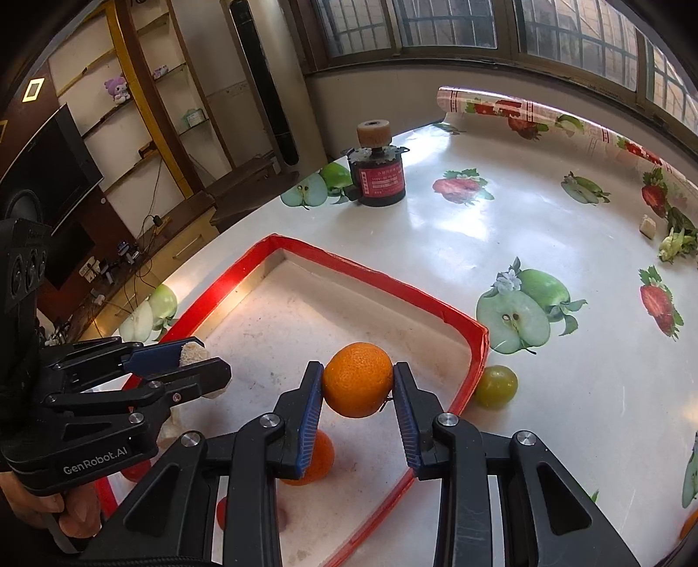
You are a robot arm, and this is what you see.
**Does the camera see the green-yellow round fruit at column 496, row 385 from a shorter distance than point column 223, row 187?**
yes

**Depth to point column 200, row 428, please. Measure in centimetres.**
16.0 cm

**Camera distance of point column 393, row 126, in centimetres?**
136.1 cm

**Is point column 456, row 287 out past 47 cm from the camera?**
no

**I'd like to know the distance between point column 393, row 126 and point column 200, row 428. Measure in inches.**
66.5 in

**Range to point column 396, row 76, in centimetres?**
106.4 cm

